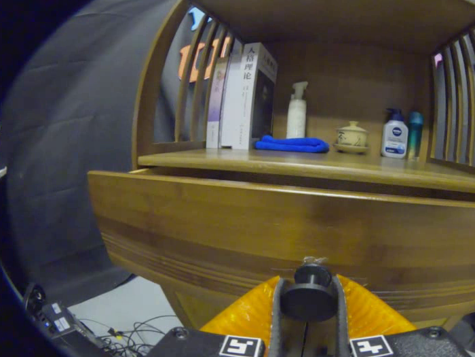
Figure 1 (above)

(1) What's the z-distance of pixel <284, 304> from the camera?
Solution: 10.4 cm.
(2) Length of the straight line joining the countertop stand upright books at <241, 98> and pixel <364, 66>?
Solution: 33.2 cm.
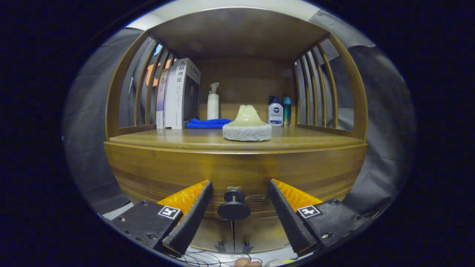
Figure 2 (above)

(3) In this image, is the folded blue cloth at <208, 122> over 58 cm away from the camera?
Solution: No.
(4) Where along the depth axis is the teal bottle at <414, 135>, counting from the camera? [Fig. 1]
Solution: 37.9 cm.
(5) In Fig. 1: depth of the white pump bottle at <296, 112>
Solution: 47.4 cm.
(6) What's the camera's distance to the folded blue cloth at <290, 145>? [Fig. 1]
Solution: 40.0 cm.
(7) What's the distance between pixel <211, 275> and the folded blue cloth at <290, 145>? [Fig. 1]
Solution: 30.7 cm.
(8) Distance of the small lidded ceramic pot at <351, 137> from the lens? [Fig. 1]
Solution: 40.5 cm.
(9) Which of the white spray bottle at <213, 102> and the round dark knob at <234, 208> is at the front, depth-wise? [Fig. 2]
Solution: The round dark knob.
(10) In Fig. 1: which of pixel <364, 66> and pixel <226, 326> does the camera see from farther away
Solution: Pixel <364, 66>.
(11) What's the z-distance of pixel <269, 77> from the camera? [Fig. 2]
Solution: 44.3 cm.
